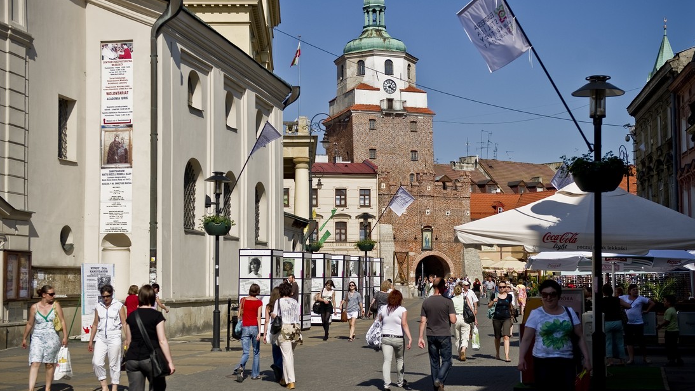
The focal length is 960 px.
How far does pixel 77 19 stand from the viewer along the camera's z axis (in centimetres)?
2550

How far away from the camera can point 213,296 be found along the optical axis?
29.0 meters

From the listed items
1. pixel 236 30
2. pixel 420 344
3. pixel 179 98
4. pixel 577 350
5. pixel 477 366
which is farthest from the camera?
pixel 236 30

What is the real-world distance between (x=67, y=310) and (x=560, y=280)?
2836cm

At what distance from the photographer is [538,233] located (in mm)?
13101

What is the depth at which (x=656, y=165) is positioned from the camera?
2007 inches

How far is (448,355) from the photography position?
1417cm

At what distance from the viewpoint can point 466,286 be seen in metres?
23.5

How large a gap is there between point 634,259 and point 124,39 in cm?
1439

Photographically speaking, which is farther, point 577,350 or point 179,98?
point 179,98

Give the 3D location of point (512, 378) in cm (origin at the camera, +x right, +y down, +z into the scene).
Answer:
(281, 312, 1628)

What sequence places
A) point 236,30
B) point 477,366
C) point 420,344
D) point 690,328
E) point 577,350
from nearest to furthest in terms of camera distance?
point 577,350, point 420,344, point 477,366, point 690,328, point 236,30

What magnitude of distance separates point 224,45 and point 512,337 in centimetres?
1262

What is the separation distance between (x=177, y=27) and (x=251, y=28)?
422 inches

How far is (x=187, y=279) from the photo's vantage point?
1075 inches

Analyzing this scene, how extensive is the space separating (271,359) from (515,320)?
14.2 m

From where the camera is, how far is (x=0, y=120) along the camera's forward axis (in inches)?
849

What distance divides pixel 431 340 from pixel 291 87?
1018 inches

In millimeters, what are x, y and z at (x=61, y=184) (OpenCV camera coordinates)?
(-7249, -282, 24292)

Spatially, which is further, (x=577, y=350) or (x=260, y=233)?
(x=260, y=233)

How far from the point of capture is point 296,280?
97.5ft

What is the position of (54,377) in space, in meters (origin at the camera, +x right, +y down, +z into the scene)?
(-4.31, 2.69, 14.14)

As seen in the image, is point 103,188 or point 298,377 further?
point 103,188
